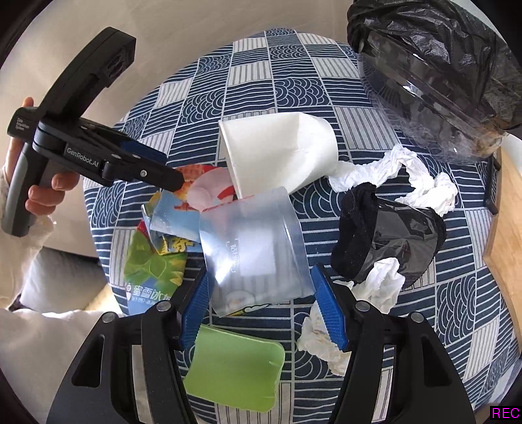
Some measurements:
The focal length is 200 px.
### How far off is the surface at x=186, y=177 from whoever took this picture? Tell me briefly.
7.0in or so.

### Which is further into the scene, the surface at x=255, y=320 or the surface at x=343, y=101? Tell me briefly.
Probably the surface at x=343, y=101.

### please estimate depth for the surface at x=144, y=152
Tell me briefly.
Around 7.4in.

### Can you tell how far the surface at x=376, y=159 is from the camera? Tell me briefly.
Somewhere near 7.2in.

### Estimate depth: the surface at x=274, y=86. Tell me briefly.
Around 9.8in.

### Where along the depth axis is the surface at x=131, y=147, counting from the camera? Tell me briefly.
I'd say 6.9in.

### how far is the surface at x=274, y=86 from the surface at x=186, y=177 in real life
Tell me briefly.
That's roughly 7.5in.

